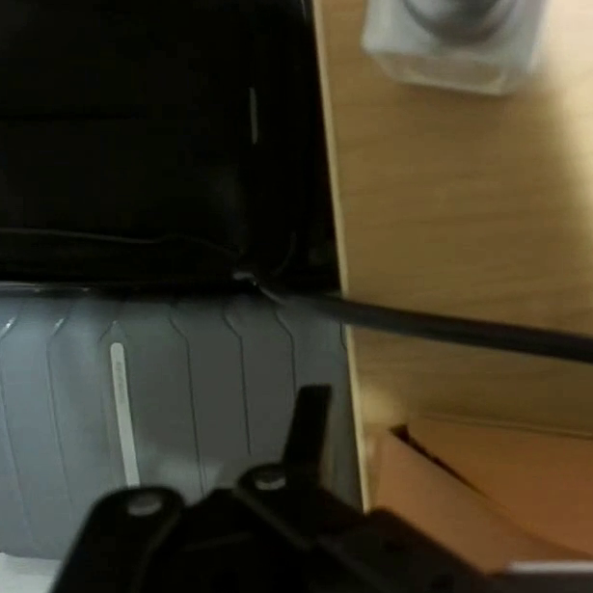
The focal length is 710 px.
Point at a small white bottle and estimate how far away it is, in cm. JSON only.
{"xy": [455, 42], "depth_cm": 11.2}
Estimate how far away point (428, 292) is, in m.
0.184
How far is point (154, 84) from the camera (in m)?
0.685
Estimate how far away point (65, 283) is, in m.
0.817
